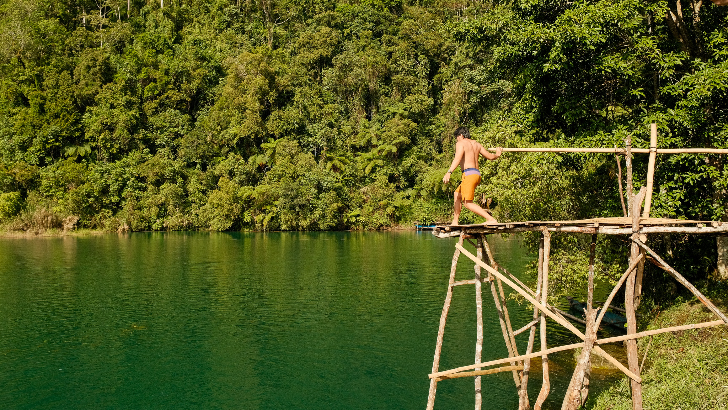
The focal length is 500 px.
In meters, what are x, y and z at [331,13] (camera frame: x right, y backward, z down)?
(-4.19, -63.38, -24.41)

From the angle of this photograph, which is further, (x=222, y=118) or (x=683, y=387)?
(x=222, y=118)

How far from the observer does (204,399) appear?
36.0 ft

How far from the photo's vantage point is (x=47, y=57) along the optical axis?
54.9 m

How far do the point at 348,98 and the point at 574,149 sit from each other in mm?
52823

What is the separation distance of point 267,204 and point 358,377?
3943cm

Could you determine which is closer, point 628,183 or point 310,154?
point 628,183

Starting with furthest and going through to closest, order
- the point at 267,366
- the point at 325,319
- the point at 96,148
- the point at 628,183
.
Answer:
the point at 96,148 > the point at 325,319 > the point at 267,366 > the point at 628,183

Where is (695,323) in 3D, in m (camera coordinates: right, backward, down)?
(6.67, -10.01, 2.38)

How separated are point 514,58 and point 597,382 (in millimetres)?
7586

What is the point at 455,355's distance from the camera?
13336mm

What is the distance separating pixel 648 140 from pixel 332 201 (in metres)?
40.3

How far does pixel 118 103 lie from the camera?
174ft

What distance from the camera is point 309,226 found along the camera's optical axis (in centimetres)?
5062

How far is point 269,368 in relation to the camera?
1278 centimetres

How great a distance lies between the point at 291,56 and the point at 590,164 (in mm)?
56004

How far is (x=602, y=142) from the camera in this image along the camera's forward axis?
10078mm

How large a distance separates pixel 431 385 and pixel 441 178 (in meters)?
40.3

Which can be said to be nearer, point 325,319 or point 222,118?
point 325,319

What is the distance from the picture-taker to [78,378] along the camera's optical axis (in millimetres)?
12047

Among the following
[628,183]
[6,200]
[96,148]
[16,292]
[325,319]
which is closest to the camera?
[628,183]

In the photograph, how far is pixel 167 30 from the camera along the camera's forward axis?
65500 millimetres

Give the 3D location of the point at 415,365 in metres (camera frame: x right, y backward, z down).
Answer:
(1.31, -12.79, 4.13)
